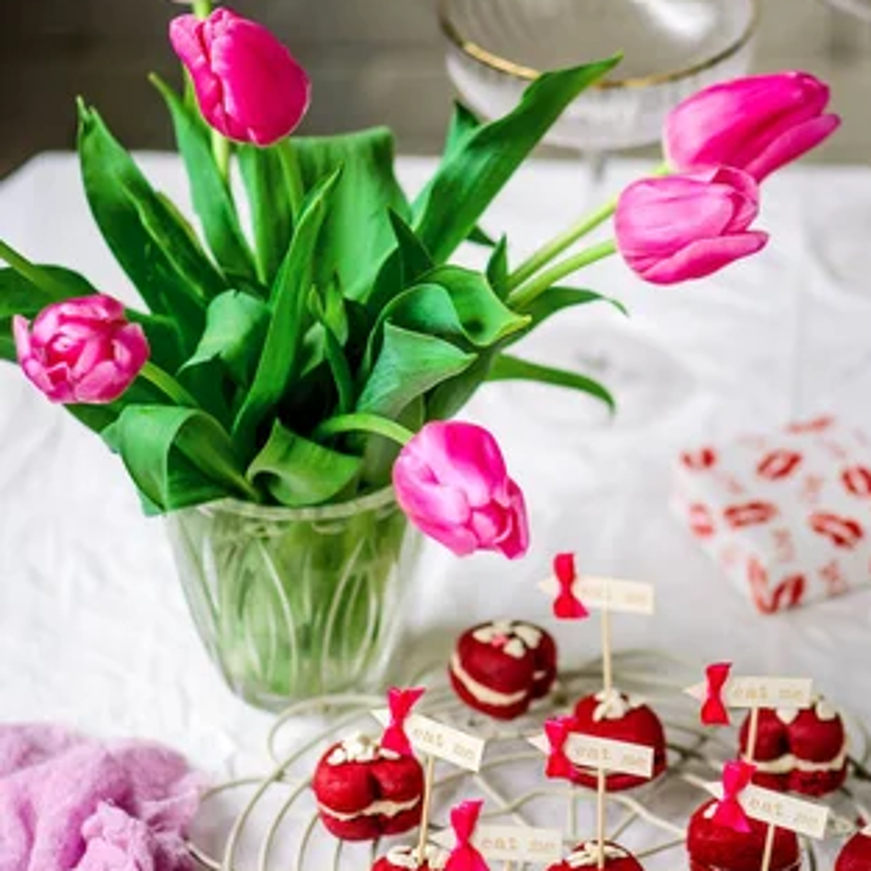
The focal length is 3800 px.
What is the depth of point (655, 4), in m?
1.704
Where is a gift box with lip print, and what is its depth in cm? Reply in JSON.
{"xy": [802, 513], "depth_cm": 152.6}
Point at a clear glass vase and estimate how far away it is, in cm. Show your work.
Position in the image: (293, 591)
Edges: (185, 588), (402, 594)
Apparent size = √((402 - 185)² + (594 - 588)²) = 217 px
Real size ≈ 8.1 cm
Distance = focal length × real size / apparent size = 3800 × 8.1 / 217 = 141.8 cm
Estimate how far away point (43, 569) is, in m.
1.541
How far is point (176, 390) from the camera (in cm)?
135.1
